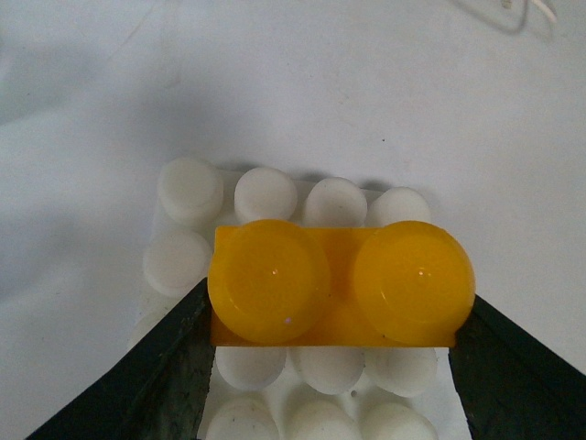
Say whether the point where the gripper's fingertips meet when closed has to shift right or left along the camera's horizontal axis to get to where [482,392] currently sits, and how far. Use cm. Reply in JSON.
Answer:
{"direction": "right", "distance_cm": 3.2}

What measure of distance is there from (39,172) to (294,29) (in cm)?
15.6

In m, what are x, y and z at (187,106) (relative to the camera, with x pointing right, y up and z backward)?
(-0.054, 0.061, -0.186)

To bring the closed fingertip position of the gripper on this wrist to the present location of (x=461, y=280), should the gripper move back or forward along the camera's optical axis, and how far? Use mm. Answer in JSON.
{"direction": "back", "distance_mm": 25}

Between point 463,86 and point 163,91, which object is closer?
point 163,91

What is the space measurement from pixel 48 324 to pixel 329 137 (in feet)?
0.512

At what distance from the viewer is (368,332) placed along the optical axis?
0.296 ft

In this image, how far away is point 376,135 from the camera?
20.5 cm

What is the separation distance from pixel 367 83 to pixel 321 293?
0.171m

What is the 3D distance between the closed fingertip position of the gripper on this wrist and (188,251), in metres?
0.063

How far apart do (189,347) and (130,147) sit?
130 mm

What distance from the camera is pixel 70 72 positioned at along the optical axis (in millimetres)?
178

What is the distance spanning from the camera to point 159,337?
7.4cm

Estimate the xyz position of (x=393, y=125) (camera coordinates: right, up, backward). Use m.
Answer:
(0.058, 0.058, -0.209)

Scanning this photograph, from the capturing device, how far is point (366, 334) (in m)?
0.090

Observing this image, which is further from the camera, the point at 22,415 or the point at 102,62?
the point at 102,62

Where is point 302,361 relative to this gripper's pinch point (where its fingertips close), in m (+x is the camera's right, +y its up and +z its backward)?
(-0.006, -0.033, -0.036)

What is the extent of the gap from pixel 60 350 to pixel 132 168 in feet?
0.273

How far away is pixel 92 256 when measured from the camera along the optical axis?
0.157 m

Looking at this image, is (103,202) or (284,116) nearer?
(103,202)

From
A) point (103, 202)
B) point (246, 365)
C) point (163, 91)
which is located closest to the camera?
point (246, 365)

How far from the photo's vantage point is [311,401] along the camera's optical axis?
14.1 cm

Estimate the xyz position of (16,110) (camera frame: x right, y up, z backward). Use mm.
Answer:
(-128, 53, -168)

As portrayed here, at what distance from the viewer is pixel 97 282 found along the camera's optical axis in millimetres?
154

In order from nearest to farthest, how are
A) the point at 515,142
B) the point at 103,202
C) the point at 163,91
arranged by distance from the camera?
the point at 103,202, the point at 163,91, the point at 515,142

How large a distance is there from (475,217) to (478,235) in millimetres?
10

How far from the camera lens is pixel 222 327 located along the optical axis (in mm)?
87
